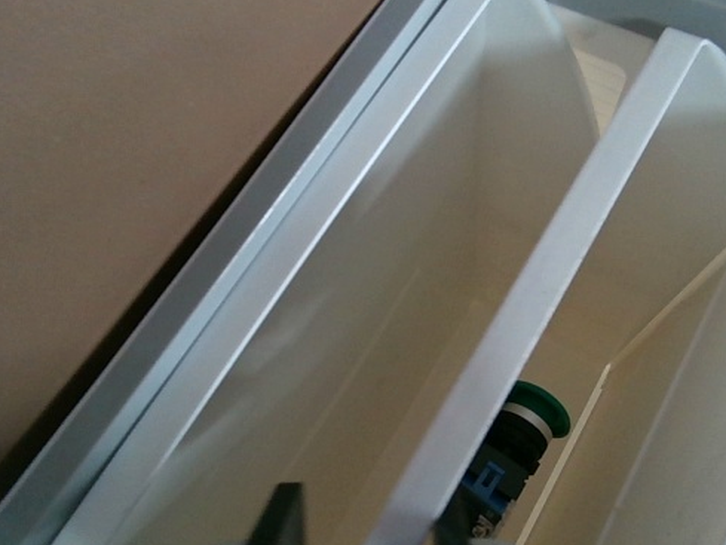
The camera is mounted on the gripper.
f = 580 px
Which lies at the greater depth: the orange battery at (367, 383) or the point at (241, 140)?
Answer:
I can't see the orange battery here.
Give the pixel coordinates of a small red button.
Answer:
I don't see a small red button.
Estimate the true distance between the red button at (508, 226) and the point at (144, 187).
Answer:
I can't find the red button in this picture.
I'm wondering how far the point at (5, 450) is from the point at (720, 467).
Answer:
It's about 17.9 cm.
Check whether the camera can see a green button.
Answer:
Yes
